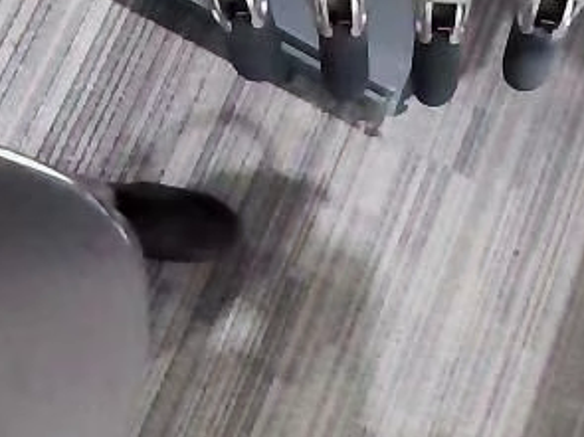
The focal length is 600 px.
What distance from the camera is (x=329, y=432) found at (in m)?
0.62

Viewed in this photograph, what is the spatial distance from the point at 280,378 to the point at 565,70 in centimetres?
49.3

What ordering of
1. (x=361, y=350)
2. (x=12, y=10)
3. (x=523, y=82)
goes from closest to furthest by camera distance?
(x=523, y=82) < (x=12, y=10) < (x=361, y=350)

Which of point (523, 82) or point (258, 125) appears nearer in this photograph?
point (523, 82)

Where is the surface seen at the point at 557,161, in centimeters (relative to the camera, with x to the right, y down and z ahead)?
(32.1, -7.1, 68.9)

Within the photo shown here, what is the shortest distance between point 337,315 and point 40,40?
366mm

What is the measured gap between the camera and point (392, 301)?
64.0 cm

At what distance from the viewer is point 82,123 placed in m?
0.59

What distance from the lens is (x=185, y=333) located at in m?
0.60

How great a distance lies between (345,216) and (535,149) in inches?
9.90

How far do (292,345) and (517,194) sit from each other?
312 mm

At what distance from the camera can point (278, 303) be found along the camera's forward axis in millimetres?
616

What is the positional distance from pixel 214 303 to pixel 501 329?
322 millimetres

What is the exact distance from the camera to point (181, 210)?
57.1 cm

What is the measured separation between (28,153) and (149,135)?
0.320 ft

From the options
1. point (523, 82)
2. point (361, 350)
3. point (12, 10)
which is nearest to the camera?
point (523, 82)

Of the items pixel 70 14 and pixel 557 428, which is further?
pixel 557 428

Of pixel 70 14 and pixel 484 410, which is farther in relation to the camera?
pixel 484 410

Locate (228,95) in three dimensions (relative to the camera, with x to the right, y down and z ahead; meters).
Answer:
(-0.058, -0.119, 0.613)

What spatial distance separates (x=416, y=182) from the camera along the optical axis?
651mm

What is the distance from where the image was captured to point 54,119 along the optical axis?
0.58 metres

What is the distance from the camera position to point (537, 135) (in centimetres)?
68.4

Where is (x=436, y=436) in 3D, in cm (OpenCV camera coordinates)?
(15.9, 24.1, 64.3)
